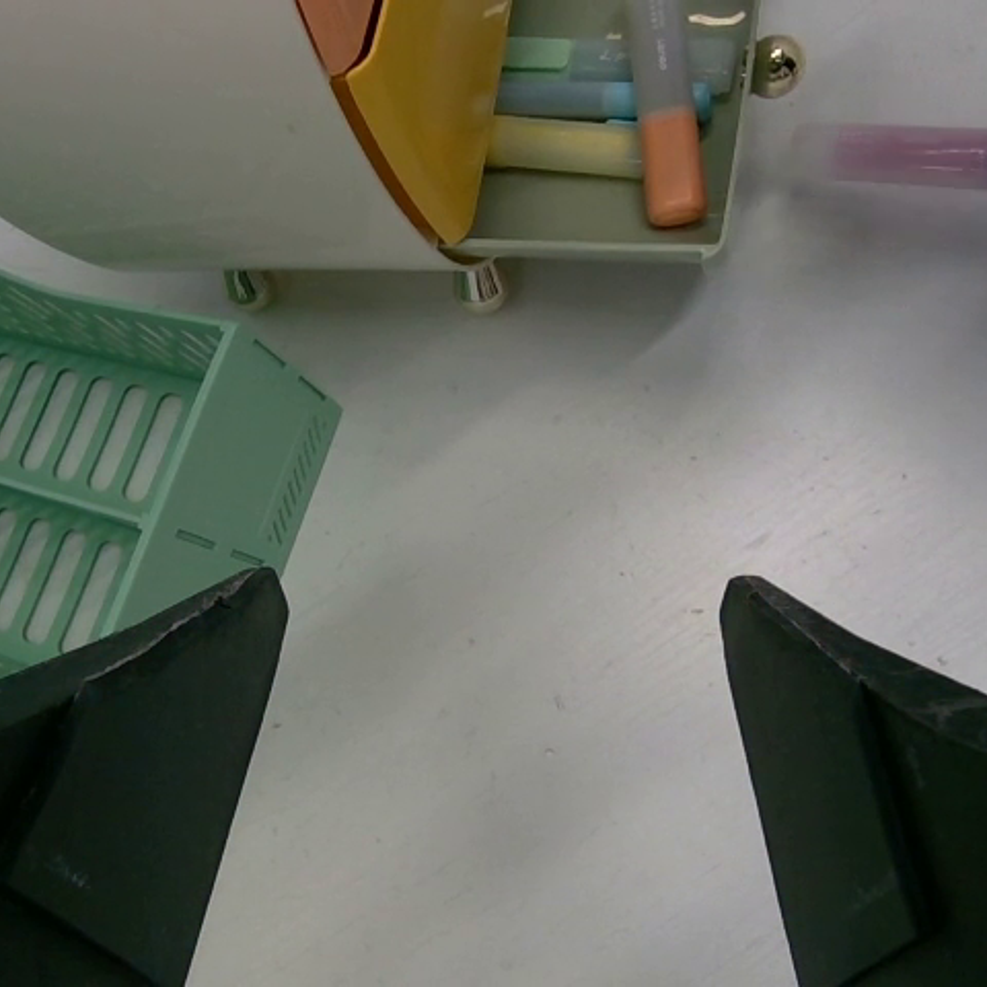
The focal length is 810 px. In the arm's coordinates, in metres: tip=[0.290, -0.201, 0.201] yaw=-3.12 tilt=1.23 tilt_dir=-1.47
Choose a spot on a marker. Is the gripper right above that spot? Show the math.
Marker: pixel (659, 52)
Where the gripper would land: (619, 694)
Offset right in the image: about 0.032 m
Offset up in the image: about 0.254 m
Image right, in the arm's axes = (cos(yaw), sin(yaw)) = (cos(-3.12), sin(-3.12)) = (-1.000, -0.022)
Image up, in the arm's axes = (-sin(yaw), cos(yaw)) = (0.022, -1.000)
Move = offset right * image right + offset up * image up = 0.032 * (-1.000, -0.022) + 0.254 * (0.022, -1.000) = (-0.026, -0.255) m
New position = tip + move = (0.290, -0.201) + (-0.026, -0.255) = (0.264, -0.456) m
Length of the move = sqrt((-0.026)^2 + (-0.255)^2) = 0.256 m
Lined up (within 0.02 m)? 0.256 >= 0.02, so no
